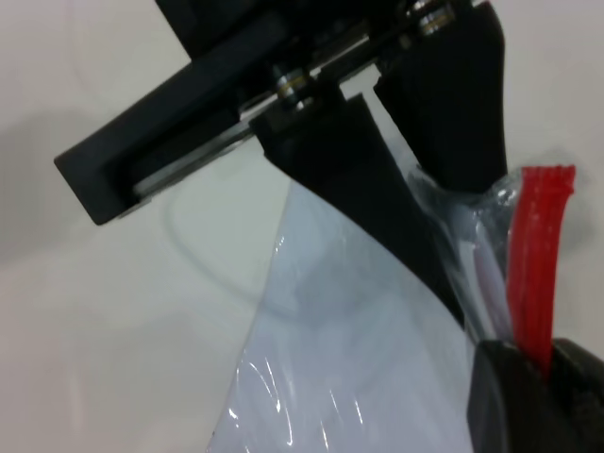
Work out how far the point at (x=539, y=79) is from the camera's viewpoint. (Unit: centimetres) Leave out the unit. 29.1
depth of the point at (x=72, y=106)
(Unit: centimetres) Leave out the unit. 39.8
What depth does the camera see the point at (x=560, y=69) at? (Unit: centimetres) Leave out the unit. 29.0
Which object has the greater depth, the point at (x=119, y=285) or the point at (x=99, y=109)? point at (x=99, y=109)
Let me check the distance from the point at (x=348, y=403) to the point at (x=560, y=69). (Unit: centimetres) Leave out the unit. 19.5
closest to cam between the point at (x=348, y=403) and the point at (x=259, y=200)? point at (x=348, y=403)
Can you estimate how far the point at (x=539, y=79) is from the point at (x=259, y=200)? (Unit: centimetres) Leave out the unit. 15.8
